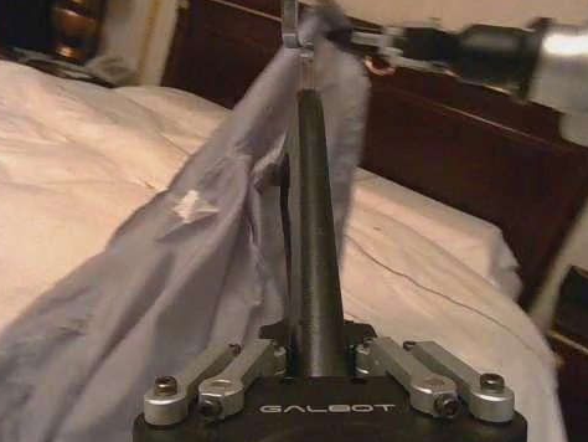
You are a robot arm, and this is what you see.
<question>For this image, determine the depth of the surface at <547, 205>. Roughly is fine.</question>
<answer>Approx. 65 inches</answer>
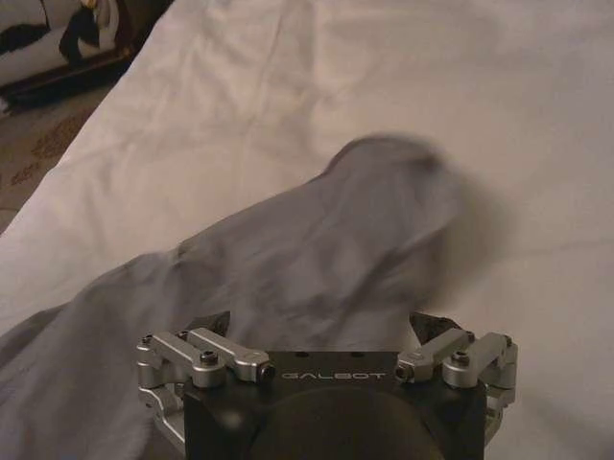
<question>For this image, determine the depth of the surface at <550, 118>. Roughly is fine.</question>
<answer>Approx. 15 inches</answer>
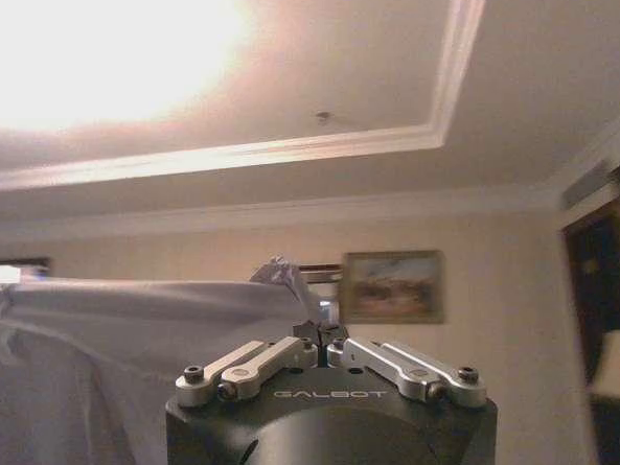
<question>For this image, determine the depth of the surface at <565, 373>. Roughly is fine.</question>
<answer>Approx. 102 inches</answer>
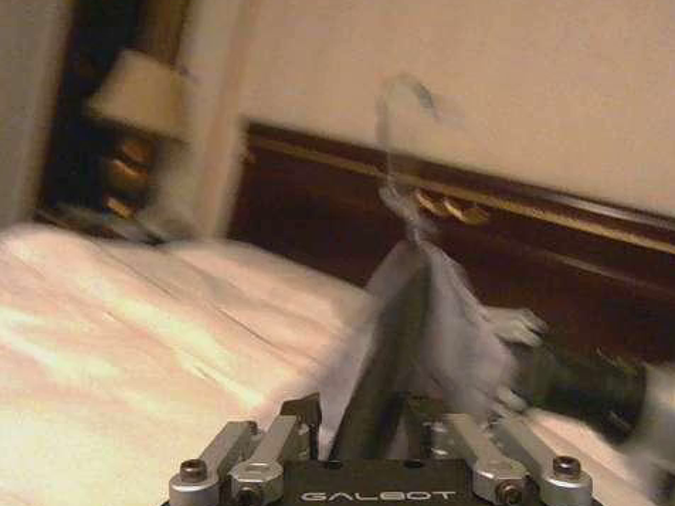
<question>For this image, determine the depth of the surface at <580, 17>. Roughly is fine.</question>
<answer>Approx. 71 inches</answer>
